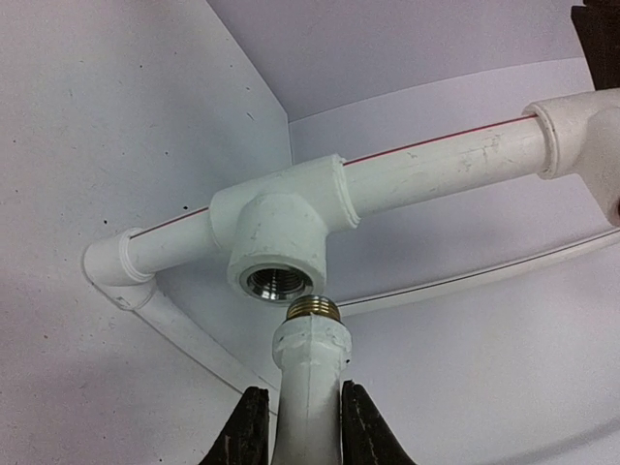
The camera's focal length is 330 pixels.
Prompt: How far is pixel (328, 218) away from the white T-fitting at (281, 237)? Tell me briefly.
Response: Roughly 2.4 centimetres in a straight line.

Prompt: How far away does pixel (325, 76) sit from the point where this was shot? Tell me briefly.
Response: Around 66.3 centimetres.

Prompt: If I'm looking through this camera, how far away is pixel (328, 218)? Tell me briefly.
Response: It's 13.5 centimetres away.

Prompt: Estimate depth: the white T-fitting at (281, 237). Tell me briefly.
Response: The camera is 12.2 centimetres from the white T-fitting at (281, 237).

